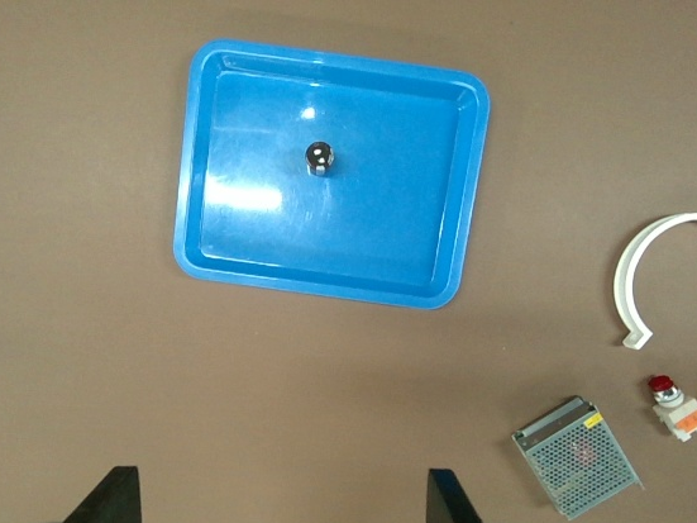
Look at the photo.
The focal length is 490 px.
From the image, the width of the blue tray is estimated at 34 centimeters.
In camera coordinates, the blue tray has a depth of 58 centimeters.
The capacitor is at a depth of 52 centimeters.
